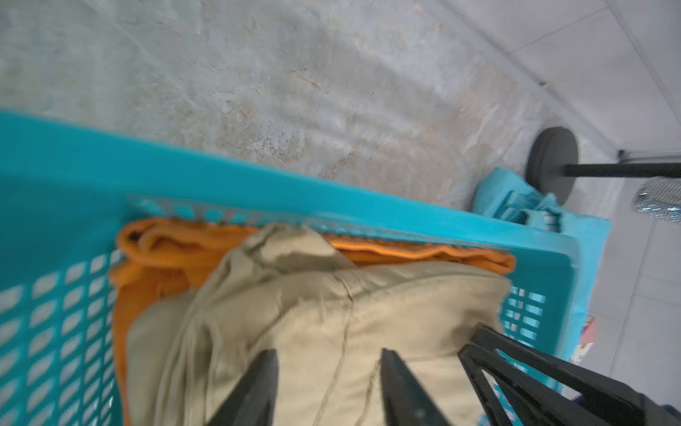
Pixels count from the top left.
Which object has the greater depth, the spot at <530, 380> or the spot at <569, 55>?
The spot at <569, 55>.

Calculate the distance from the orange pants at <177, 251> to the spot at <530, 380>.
About 206mm.

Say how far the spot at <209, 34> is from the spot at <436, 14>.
About 196mm.

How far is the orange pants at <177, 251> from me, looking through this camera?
About 120mm.

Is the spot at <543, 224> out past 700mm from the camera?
Nope.

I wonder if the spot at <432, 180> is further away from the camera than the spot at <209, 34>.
Yep.

